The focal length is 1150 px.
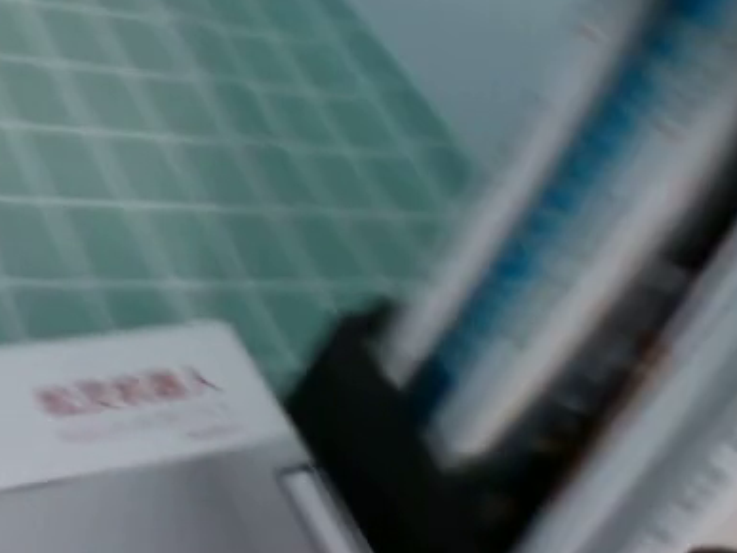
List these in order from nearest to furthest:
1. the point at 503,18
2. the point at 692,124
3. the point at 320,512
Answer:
the point at 692,124, the point at 320,512, the point at 503,18

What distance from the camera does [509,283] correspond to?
0.34 metres

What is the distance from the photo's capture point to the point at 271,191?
539 millimetres

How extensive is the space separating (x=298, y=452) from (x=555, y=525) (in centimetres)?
10.8

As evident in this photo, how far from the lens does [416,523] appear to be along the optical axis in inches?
14.27

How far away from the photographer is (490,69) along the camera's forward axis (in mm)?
708

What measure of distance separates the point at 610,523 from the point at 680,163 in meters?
0.10

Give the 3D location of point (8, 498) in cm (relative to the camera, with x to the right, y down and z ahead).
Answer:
(-10.6, 6.6, 33.2)

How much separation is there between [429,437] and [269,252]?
6.24 inches

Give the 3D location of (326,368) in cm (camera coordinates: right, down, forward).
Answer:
(-1.5, 3.2, 39.9)

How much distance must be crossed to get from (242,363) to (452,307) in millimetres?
105

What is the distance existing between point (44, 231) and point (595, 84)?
22.4cm

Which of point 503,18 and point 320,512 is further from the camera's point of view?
point 503,18

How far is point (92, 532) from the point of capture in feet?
1.11

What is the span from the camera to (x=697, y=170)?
0.980ft

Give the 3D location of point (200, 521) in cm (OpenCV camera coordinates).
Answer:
(-5.3, 7.8, 36.1)

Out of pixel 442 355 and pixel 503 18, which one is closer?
pixel 442 355

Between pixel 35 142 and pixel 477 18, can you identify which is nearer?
pixel 35 142

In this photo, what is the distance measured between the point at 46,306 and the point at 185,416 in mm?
68

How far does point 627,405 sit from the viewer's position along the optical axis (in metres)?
0.31

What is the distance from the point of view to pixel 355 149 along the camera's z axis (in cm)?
60.0

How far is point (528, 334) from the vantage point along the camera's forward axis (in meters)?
0.34

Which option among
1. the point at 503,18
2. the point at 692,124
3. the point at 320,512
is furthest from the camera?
the point at 503,18
